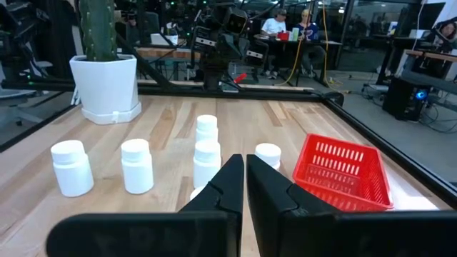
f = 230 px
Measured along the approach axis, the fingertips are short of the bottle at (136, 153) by 17.8 cm.
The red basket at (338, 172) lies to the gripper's right.
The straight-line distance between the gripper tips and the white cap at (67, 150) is 28.4 cm.
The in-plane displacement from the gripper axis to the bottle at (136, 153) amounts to 13.1 cm left and 8.5 cm down.
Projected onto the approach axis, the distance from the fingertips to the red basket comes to 24.8 cm.
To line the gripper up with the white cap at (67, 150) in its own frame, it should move 21.5 cm left and 7.6 cm down.
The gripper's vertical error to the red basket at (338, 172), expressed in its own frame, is 15.6 cm down.
